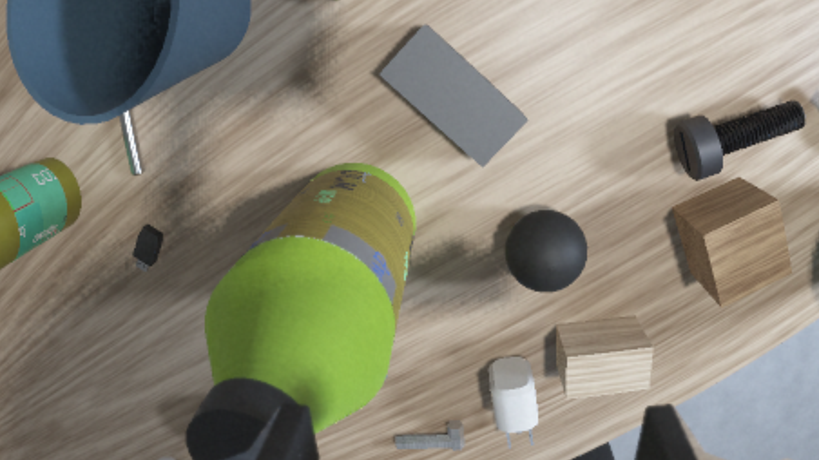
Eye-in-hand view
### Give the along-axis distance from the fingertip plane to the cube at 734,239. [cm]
13.5

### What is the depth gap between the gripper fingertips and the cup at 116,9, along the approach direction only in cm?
13.4

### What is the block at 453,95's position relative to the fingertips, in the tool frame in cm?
left 1.0; up 5.5; forward 14.7

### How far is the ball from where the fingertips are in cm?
14.0

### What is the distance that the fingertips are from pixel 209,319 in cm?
9.3

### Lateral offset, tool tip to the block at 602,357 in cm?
right 6.3

